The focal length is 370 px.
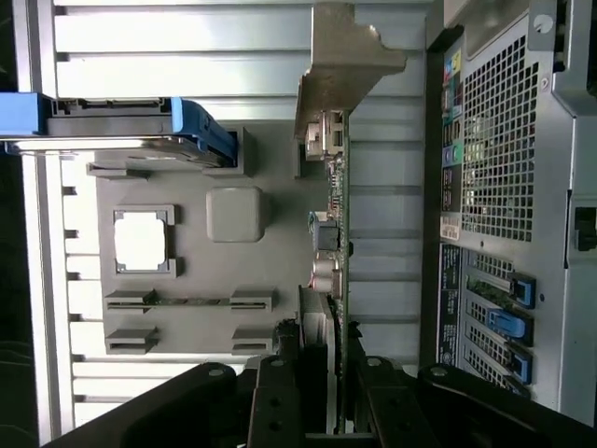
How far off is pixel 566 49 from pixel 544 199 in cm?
7.1

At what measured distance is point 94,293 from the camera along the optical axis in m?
0.34

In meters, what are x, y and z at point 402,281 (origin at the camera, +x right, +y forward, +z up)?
(0.095, 0.334, -0.048)

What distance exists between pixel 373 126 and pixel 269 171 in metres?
0.10

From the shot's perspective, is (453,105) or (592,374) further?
(453,105)

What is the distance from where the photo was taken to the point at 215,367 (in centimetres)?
10.3

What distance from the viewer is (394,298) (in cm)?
33.5

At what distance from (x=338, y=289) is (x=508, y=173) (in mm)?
139

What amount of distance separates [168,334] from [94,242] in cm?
11.0

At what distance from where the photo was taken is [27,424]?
1.27 meters

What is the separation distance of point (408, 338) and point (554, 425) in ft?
0.89

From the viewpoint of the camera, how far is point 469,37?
0.26 metres

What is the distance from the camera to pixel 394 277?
0.33 m

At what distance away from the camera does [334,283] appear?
14.1 cm

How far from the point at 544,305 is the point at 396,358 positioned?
181mm

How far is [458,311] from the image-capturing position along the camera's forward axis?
0.32 metres

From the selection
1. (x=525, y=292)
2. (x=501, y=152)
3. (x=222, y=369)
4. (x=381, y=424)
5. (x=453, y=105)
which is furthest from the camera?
(x=453, y=105)

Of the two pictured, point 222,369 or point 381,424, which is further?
point 222,369

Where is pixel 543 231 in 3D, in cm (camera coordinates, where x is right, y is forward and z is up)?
(12.2, 18.0, -0.1)

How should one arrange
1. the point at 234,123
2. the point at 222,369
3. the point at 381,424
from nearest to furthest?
the point at 381,424, the point at 222,369, the point at 234,123

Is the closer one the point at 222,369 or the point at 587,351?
the point at 222,369

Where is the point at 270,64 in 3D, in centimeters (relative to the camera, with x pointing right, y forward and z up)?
(-2.4, 32.2, 14.4)

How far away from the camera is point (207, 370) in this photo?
101 mm
